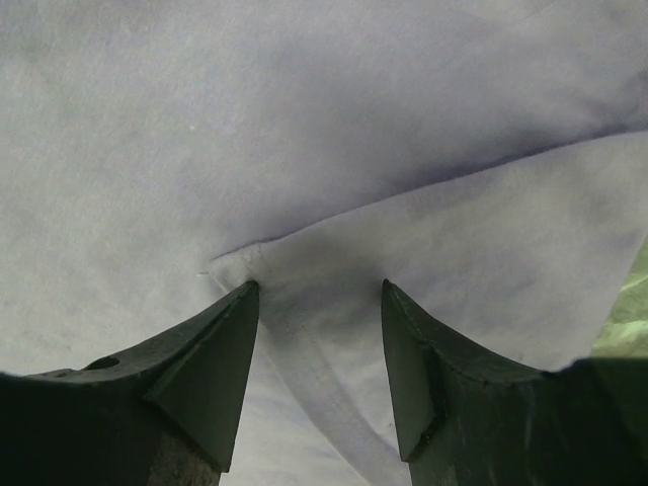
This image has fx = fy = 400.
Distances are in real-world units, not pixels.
Q: Distance from point x=254, y=270 to point x=74, y=152? Answer in a sentence.
A: A string stretched from point x=74, y=152 to point x=254, y=270 would measure 6.9 centimeters.
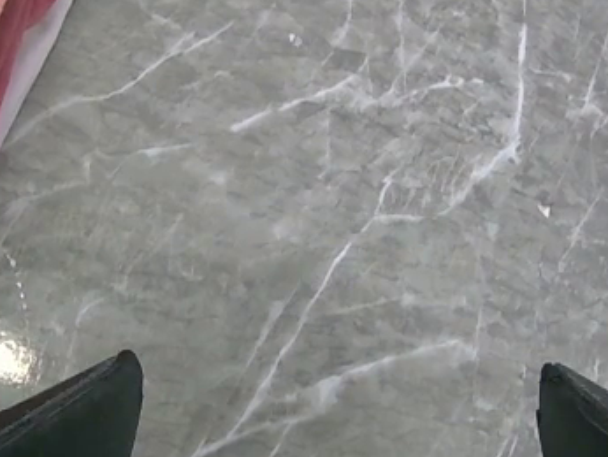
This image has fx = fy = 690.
Q: Distance from point x=108, y=275 to point x=600, y=43? Answer in a sentence.
A: A string stretched from point x=600, y=43 to point x=108, y=275 would measure 37.6 centimeters.
